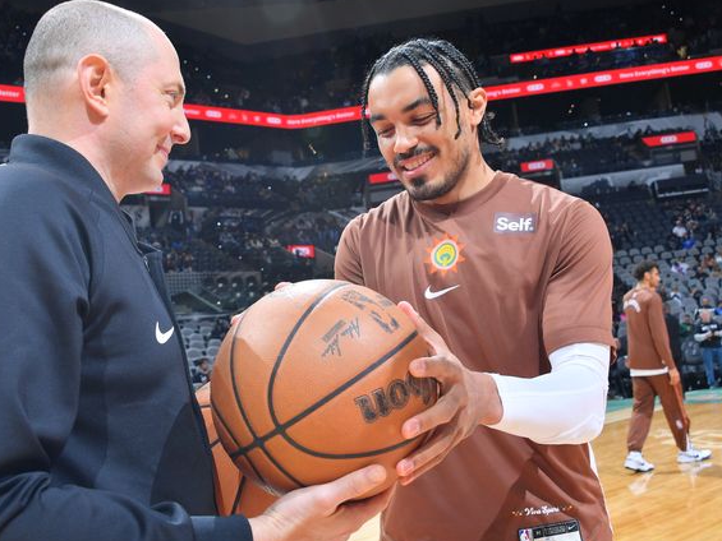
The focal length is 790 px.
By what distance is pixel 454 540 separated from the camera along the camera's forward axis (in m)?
1.77

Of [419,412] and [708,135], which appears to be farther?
[708,135]

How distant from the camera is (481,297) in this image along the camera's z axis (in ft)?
6.04

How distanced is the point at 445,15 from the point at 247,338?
2617 centimetres

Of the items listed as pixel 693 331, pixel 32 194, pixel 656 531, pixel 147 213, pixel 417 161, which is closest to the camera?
pixel 32 194

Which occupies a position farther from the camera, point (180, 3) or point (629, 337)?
point (180, 3)

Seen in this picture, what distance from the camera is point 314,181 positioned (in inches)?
1005

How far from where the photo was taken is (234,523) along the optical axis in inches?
43.4

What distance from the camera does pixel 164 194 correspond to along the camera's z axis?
22.2 metres

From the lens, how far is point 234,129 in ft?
88.0

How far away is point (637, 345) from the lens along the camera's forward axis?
23.4 feet

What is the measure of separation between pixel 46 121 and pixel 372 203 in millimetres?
22992

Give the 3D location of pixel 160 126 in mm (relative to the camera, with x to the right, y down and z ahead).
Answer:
(-341, -244, 1332)

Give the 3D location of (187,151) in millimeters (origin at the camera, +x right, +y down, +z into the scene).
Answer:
(-5448, -3745, 24596)

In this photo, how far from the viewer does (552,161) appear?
22.9 m

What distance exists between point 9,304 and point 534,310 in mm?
1204

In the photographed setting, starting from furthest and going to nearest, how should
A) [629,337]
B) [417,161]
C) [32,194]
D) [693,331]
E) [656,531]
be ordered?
[693,331] > [629,337] > [656,531] > [417,161] > [32,194]

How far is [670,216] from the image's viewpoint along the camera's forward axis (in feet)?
69.4

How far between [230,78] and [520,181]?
83.7ft

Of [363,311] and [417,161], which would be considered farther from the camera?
[417,161]

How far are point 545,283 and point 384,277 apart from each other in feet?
1.35

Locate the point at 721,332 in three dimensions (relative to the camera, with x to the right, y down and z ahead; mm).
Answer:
(5875, 1010, 12878)

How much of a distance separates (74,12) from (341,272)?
1.01 metres
